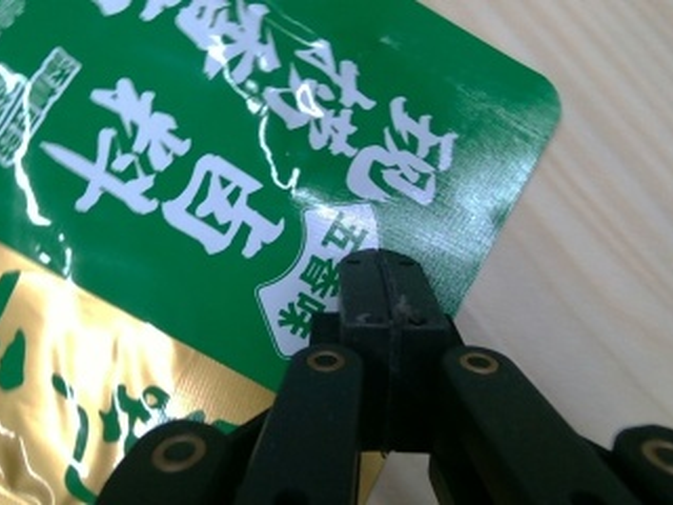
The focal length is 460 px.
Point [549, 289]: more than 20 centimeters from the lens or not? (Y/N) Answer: N
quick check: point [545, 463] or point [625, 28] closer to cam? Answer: point [545, 463]
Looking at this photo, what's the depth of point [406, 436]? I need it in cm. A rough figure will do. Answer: 8 centimeters
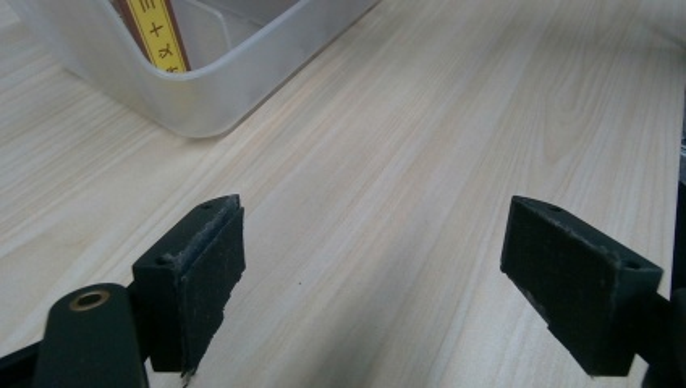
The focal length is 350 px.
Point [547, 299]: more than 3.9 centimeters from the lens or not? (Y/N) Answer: Y
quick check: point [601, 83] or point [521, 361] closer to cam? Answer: point [521, 361]
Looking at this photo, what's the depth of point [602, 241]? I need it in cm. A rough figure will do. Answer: 7 centimeters
